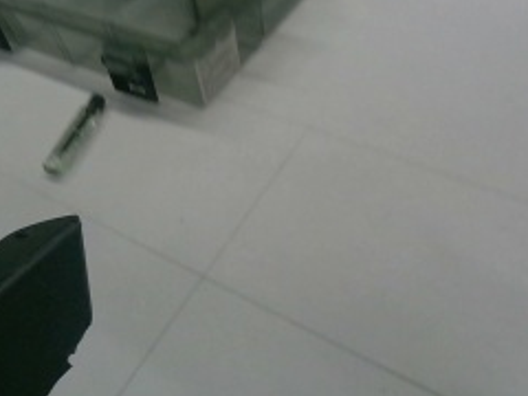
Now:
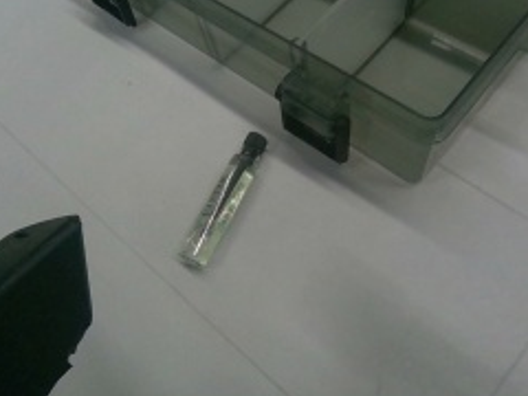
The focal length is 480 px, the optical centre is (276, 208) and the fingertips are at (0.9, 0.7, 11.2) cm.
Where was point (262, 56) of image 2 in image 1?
[90, 38]
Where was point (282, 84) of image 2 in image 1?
[103, 53]
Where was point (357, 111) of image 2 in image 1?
[151, 59]
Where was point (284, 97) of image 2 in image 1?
[107, 62]
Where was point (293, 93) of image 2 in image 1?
[111, 56]
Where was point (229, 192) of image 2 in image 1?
[79, 127]
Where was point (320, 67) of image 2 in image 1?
[125, 36]
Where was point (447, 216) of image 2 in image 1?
[226, 123]
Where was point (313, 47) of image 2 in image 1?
[118, 23]
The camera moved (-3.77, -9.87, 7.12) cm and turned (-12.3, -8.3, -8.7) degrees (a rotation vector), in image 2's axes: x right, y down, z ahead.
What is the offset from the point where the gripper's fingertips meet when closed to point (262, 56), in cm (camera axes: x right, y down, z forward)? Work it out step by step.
Same point in image 1: (90, 38)
Lens distortion: small
With the camera's turn undone = (90, 38) rotated by (12.3, 8.3, 8.7) degrees = (188, -103)
Parallax in y = -103 - 56 = -159 px
Pixels from centre = -103 - 208 = -311 px
Depth = (focal length * move down - pixels from centre * move ahead) / parallax = (480 * (-9.87) - (-311) * 7.12) / (-159) = (-4737.6 - (-2214.32)) / (-159) = -2523.28 / (-159) = 15.9 cm
Right of the camera = (x - centre x) * depth / focal length = (262 - 276) * 15.9 / 480 = -0.5 cm
Down from the camera = (y - centre y) * depth / focal length = (56 - 208) * 15.9 / 480 = -5.0 cm
Offset = (right, down, depth) - fingertips = (-0.5, -5.0, 15.9) - (0.9, 0.7, 11.2) = (-1.4, -5.7, 4.7) cm
Would the fingertips close on that exact spot? no
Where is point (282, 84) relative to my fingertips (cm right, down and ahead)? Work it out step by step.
Same point in image 1: (103, 53)
Lens distortion: small
With the camera's turn undone = (103, 53) rotated by (12.3, 8.3, 8.7) degrees = (199, -84)
Parallax in y = -84 - 84 = -168 px
Pixels from centre = -84 - 208 = -292 px
Depth = (focal length * move down - pixels from centre * move ahead) / parallax = (480 * (-9.87) - (-292) * 7.12) / (-168) = (-4737.6 - (-2079.04)) / (-168) = -2658.56 / (-168) = 15.8 cm
Right of the camera = (x - centre x) * depth / focal length = (282 - 276) * 15.8 / 480 = 0.2 cm
Down from the camera = (y - centre y) * depth / focal length = (84 - 208) * 15.8 / 480 = -4.1 cm
Offset = (right, down, depth) - fingertips = (0.2, -4.1, 15.8) - (0.9, 0.7, 11.2) = (-0.7, -4.8, 4.6) cm
Would the fingertips close on that exact spot? no
